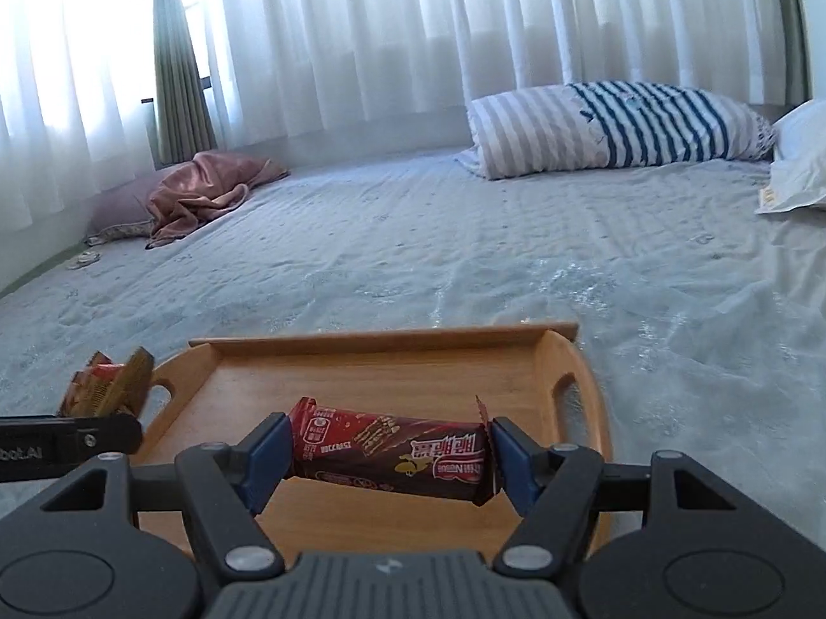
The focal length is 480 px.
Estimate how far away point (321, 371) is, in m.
0.41
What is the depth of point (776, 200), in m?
0.63
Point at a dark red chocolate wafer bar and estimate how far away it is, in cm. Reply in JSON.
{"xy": [380, 452], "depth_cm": 13.4}
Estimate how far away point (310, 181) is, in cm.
142.1
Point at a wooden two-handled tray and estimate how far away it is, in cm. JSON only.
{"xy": [224, 386], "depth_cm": 40.6}
